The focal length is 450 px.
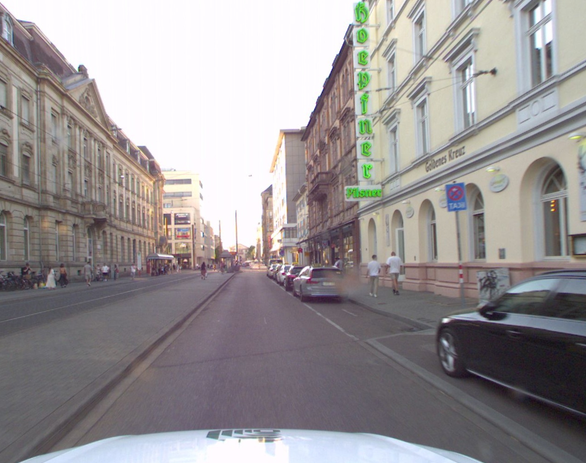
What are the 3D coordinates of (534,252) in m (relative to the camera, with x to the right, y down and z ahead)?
(6.29, 0.60, 12.85)

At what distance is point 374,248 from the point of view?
27471 mm

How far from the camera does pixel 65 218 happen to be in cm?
3802

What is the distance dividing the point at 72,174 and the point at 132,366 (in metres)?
40.3

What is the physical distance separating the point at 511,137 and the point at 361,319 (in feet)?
20.2

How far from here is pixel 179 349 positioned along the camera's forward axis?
7843 mm

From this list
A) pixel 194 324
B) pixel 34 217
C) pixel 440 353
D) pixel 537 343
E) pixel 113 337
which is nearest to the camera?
pixel 537 343

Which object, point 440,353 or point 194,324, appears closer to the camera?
point 440,353

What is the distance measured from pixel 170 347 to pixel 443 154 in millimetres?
13124

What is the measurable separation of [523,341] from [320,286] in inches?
521

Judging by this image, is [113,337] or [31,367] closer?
[31,367]

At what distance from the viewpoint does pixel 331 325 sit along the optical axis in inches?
448

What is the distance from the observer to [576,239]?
10.9 m

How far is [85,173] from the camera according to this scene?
4376cm

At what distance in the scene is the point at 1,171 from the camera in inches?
1179

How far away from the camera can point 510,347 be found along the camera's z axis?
15.6ft

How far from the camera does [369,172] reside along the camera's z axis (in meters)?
24.5

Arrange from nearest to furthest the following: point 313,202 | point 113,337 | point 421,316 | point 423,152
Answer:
point 113,337 → point 421,316 → point 423,152 → point 313,202

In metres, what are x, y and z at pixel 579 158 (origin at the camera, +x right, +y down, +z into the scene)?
(6.11, -1.52, 10.76)

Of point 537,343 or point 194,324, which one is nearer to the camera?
point 537,343

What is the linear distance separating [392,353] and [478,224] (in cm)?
1013

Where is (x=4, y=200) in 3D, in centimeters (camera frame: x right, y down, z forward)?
(-2008, -217, 2919)

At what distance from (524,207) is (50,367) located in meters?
12.1
